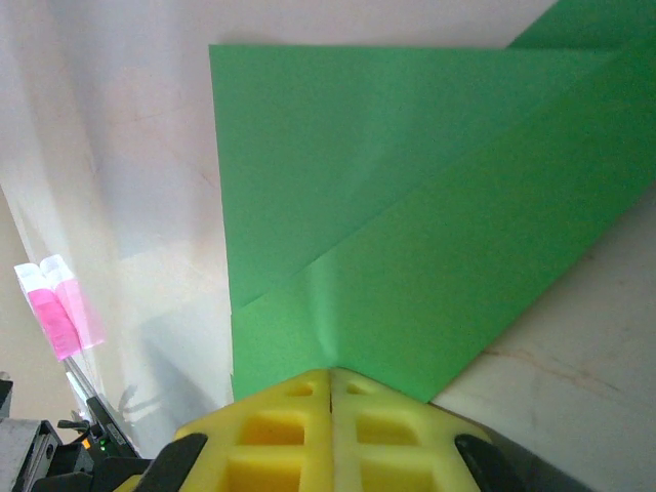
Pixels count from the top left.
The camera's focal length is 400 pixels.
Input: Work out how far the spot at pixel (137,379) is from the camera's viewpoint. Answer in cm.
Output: 26.7 cm
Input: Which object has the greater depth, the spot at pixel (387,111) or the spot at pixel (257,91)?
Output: The spot at pixel (257,91)
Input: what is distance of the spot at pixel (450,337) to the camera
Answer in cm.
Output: 6.5 cm
